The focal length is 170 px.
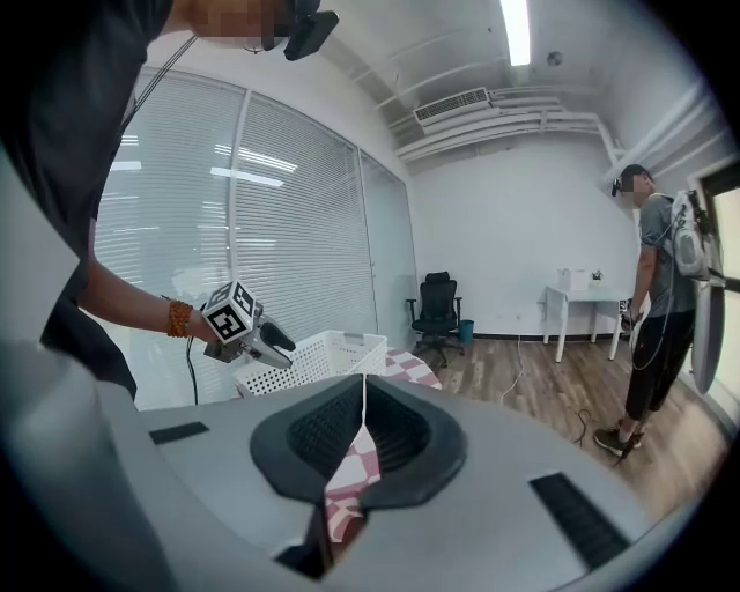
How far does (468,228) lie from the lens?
82.93 inches

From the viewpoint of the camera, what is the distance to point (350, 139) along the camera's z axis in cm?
134.9

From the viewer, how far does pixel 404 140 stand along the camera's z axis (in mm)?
2200

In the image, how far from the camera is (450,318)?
2.124 m

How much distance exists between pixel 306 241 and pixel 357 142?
1.292 meters

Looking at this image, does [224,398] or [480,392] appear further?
[480,392]

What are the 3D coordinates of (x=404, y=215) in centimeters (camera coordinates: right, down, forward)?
(49.8, -100.3, 220.8)

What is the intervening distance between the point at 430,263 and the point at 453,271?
35.9 centimetres

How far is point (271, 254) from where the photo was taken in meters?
0.850

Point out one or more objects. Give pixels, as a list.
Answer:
- white desk (578,298)

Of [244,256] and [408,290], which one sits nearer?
[244,256]

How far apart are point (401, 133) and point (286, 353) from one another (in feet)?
10.282

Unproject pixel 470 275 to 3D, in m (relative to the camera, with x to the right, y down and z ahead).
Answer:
(1.422, -0.199, 2.195)

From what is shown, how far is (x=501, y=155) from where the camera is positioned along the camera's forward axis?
5.402ft

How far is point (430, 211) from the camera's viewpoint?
7.774ft

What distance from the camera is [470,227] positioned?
2.096 m

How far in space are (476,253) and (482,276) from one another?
0.323m

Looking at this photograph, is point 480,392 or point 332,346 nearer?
point 332,346
